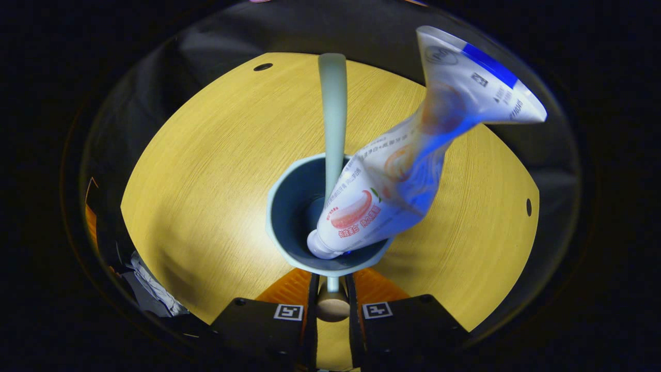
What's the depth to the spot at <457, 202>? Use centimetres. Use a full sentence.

Looking through the camera, the spot at <457, 202> is about 18.0 cm away.

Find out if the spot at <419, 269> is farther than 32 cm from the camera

No

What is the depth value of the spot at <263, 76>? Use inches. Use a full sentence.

The spot at <263, 76> sits 10.4 in from the camera.

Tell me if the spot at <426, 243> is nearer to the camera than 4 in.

No

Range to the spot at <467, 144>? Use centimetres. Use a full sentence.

The estimated depth of the spot at <467, 144> from the camera is 21.1 cm.

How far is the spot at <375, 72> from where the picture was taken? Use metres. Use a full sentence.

The distance from the camera to the spot at <375, 72> is 0.255 m.

